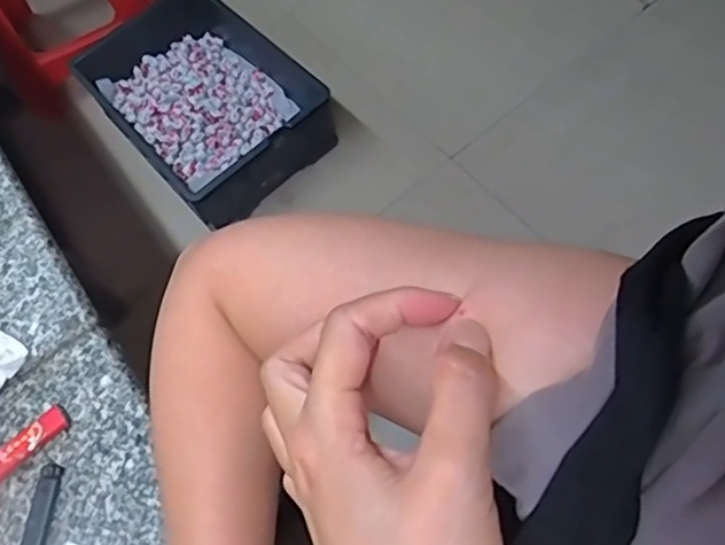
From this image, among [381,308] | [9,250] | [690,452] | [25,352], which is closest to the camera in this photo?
[690,452]

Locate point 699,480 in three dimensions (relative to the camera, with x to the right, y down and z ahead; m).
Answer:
(0.081, 0.050, 0.166)

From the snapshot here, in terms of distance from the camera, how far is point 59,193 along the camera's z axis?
1.540 meters

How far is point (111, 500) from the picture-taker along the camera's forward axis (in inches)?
17.51

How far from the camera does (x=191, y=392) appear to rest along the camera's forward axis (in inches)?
11.97

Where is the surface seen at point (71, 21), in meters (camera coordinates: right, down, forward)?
(-0.945, -0.815, 2.009)

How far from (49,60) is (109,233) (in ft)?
1.783

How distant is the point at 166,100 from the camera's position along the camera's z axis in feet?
5.003

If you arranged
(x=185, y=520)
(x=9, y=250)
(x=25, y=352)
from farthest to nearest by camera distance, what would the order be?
1. (x=9, y=250)
2. (x=25, y=352)
3. (x=185, y=520)

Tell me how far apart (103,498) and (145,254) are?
1.108 metres

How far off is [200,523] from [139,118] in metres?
1.382

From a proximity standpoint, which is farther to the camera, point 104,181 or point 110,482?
point 104,181

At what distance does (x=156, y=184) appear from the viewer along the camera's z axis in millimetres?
1555

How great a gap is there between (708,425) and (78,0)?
2.230 m

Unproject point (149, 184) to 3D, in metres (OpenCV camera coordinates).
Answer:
(-0.524, -0.218, 1.559)

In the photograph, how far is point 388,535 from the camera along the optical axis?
0.563ft

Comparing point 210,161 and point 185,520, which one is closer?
point 185,520

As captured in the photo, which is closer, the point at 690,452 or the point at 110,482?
the point at 690,452

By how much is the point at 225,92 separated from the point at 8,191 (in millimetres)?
1052

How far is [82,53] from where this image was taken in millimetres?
1530

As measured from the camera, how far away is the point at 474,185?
148.3 cm

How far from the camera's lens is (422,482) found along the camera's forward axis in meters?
0.177

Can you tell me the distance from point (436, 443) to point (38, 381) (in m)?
0.408
